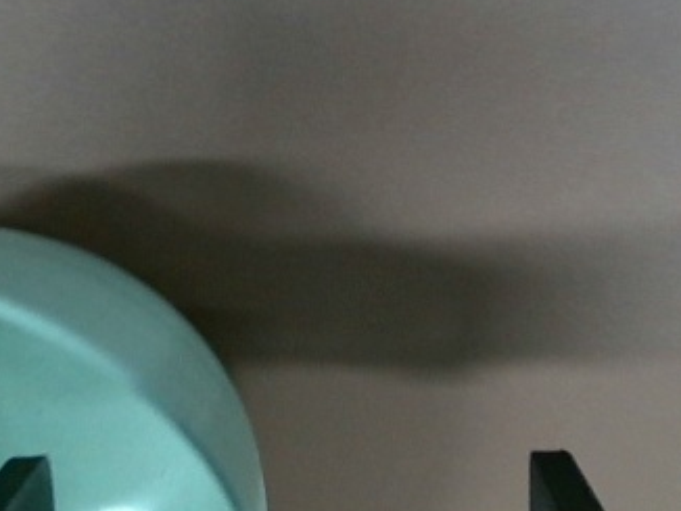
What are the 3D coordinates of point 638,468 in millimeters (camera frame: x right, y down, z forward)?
(77, 55, 215)

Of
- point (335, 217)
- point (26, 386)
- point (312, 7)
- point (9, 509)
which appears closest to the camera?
point (9, 509)

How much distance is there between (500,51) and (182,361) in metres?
0.091

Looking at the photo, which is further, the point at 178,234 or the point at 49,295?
the point at 178,234

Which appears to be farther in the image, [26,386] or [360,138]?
[26,386]

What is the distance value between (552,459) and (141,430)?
11.3 cm

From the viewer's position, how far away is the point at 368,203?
0.611 ft

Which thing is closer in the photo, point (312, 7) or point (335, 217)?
point (312, 7)

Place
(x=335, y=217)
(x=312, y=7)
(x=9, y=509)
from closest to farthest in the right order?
(x=9, y=509) → (x=312, y=7) → (x=335, y=217)

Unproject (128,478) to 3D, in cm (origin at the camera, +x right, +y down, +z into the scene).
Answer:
(-5.6, 5.9, 22.2)

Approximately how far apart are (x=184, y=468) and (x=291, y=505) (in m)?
0.036

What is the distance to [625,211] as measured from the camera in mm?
180

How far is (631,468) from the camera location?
0.215 m

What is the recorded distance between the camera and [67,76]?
17.8cm

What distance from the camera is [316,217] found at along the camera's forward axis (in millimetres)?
190

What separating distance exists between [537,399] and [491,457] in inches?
0.88

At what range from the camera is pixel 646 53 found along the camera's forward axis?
0.162 m

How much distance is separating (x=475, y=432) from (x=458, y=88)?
93 millimetres

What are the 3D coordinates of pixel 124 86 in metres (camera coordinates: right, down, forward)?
(-0.048, -0.038, 0.178)

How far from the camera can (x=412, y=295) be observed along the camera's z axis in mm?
197

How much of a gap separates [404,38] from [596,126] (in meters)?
0.045

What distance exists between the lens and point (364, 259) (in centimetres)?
19.4

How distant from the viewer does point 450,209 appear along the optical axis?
0.185 m
